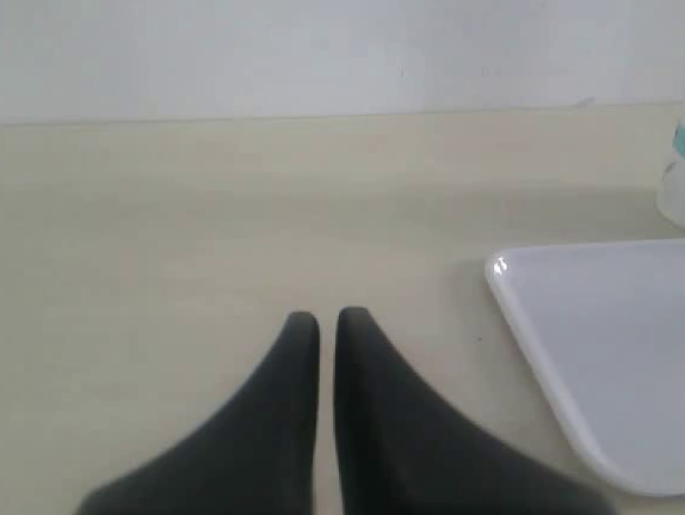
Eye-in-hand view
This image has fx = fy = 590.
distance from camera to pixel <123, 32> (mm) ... 577
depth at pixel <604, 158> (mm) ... 569
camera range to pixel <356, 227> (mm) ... 470
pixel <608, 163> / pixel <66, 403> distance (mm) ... 496
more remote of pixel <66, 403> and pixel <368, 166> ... pixel <368, 166>
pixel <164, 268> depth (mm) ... 426
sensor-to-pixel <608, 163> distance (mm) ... 562
